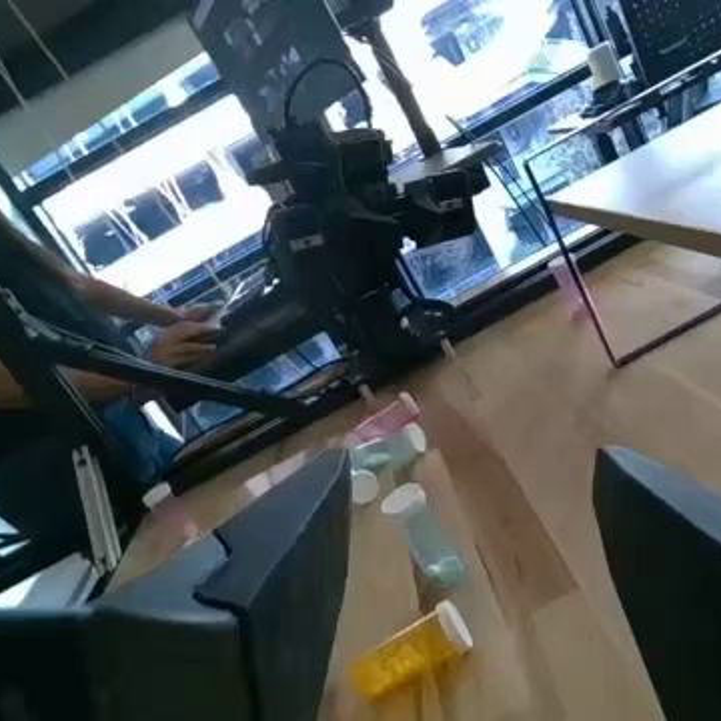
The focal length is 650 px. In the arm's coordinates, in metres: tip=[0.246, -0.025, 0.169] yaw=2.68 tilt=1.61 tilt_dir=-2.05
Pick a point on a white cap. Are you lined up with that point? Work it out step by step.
White cap: pixel (405, 501)
Spot straight below the gripper: below the picture
Gap right in the picture ≈ -0.082 m
Gap up in the picture ≈ 0.235 m
Picture right, in the arm's axes = (cos(yaw), sin(yaw)) = (cos(2.68), sin(2.68)) = (-0.895, 0.445)
Picture up, in the arm's axes = (-sin(yaw), cos(yaw)) = (-0.445, -0.895)
Move = gap right × picture right + gap up × picture up = -0.082 × (-0.895, 0.445) + 0.235 × (-0.445, -0.895) = (-0.031, -0.247) m
Goal = tip + move = (0.246, -0.025) + (-0.031, -0.247) = (0.215, -0.272) m
Distance to move = √((-0.031)² + (-0.247)²) = 0.249 m
Lined up (within 0.02 m)? 0.249 ≥ 0.02, so no
